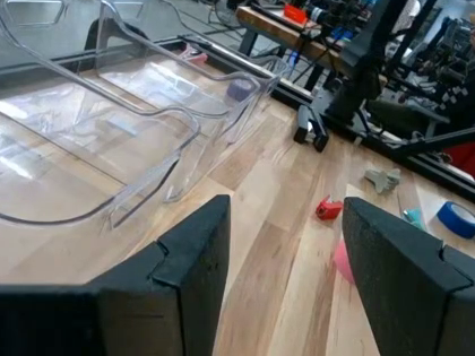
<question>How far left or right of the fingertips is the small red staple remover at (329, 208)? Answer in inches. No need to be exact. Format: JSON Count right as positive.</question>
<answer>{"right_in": 3}</answer>
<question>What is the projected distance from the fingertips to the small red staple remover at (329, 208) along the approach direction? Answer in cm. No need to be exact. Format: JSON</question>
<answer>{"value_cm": 30}</answer>
